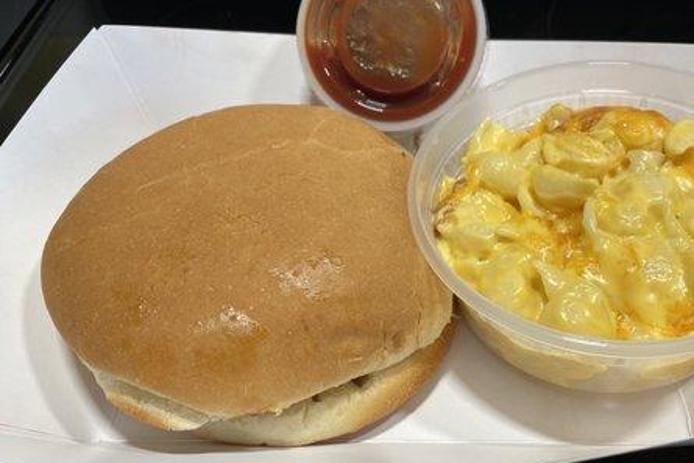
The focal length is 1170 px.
Are the camera and the mac and cheese separated by more than 200 mm? Yes.
From this vantage point, how far off is the spot at (566,301), in millimeters? Number only. 310
What's the depth to the bottom bun @ (337,404), in millimeters? Number only. 321
The sandwich @ (250,279) to the bottom bun @ (337,404), how far, in millimeters? Number only. 43
how far is the spot at (13,331) from the mac and cheese @ (610,223) in real life
Use millimeters. Number only. 177
